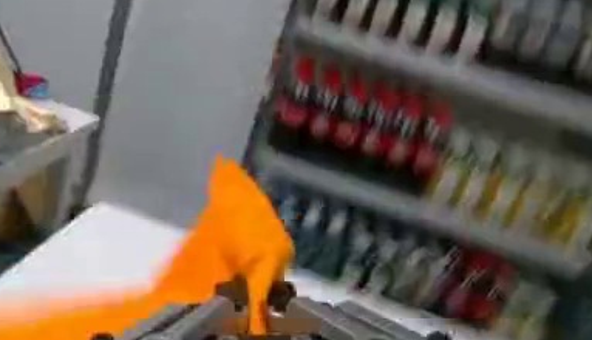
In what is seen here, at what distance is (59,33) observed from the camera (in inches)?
75.48

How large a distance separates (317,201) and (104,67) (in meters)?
1.039

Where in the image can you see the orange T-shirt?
(223, 235)

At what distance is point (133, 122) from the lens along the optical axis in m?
2.001

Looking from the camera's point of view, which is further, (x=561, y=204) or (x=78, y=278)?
(x=561, y=204)

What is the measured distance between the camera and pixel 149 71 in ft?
6.389

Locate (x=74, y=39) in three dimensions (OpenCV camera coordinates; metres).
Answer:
(-0.879, -0.521, 1.921)

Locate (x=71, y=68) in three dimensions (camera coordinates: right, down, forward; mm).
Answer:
(-905, -410, 1950)

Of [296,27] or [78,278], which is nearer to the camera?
[78,278]

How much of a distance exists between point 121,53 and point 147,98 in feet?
0.669

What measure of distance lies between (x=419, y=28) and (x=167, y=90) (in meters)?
1.028

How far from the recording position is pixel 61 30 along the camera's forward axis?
1.913m

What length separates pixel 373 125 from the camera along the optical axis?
1.373 meters

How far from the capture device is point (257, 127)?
1.267 metres

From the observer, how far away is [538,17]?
132.5cm

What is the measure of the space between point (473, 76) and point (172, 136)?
115.9cm

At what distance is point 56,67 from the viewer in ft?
6.401

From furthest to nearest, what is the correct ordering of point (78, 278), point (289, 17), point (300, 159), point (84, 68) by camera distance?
point (84, 68)
point (300, 159)
point (289, 17)
point (78, 278)
